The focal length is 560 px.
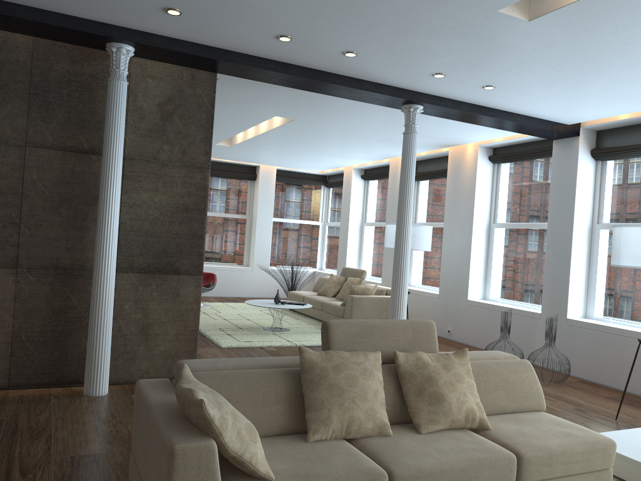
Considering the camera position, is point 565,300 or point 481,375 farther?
point 565,300

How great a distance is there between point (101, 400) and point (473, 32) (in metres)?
4.03

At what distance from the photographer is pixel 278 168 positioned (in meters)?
12.8

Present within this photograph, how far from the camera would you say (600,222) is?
6819 mm

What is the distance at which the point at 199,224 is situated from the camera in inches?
204

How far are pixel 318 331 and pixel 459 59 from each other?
4917 mm

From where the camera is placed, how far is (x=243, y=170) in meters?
12.7

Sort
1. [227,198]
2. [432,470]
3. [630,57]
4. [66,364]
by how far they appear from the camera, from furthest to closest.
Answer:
[227,198], [66,364], [630,57], [432,470]

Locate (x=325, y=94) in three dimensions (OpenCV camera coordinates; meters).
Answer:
(0.05, -1.59, 6.08)

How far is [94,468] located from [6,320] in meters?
1.95

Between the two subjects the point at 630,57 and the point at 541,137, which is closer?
the point at 630,57

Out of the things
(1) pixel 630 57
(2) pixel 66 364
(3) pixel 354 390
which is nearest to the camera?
(3) pixel 354 390

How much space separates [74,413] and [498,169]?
6.70 meters

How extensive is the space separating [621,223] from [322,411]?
5260 mm

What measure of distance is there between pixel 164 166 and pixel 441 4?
2.75 metres

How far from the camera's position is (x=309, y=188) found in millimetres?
13509

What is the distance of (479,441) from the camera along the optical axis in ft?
9.79

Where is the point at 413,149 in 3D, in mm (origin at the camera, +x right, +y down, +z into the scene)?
(980, -953, 5850)

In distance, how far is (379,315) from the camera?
8.75 metres

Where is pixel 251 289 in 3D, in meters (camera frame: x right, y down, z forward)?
(-1.55, 1.10, 12.57)

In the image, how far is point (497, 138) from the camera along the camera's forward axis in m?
8.01

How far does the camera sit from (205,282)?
34.9ft

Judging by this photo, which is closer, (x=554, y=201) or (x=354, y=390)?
(x=354, y=390)
